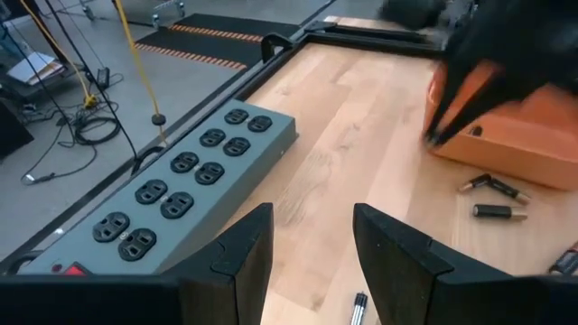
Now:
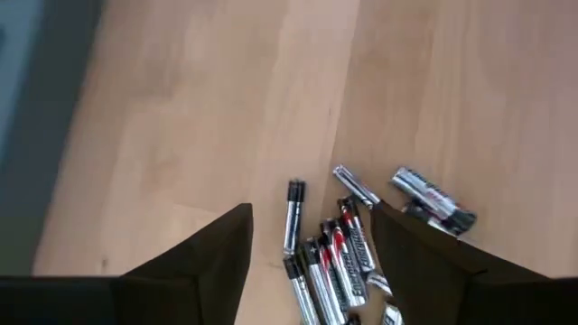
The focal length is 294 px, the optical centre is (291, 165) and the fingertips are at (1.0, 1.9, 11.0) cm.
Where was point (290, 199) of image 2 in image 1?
[356, 304]
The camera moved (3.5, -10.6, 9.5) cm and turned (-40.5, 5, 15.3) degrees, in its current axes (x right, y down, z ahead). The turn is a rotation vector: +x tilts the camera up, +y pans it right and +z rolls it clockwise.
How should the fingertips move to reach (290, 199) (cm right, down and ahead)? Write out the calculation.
Match in image 1: (356, 304)
Lens distortion: small
With the camera's turn undone = (356, 304) rotated by (40.5, -5, -15.3) degrees = (331, 70)
Parallax in y = 70 − 199 = -129 px
Pixels from centre = 70 − 165 = -95 px
Depth = (focal length × move down − pixels from centre × move ahead) / parallax = (294 × (-10.6) − (-95) × 9.5) / (-129) = (-3116.4 − (-902.5)) / (-129) = -2213.9 / (-129) = 17.2 cm
Right of the camera = (x − centre x) × depth / focal length = (290 − 291) × 17.2 / 294 = -0.1 cm
Down from the camera = (y − centre y) × depth / focal length = (199 − 165) × 17.2 / 294 = 2.0 cm
Offset = (right, down, depth) − fingertips = (-0.1, 2.0, 17.2) − (1.0, 1.9, 11.0) = (-1.1, 0.1, 6.2) cm
Is that point where the fingertips would close? no
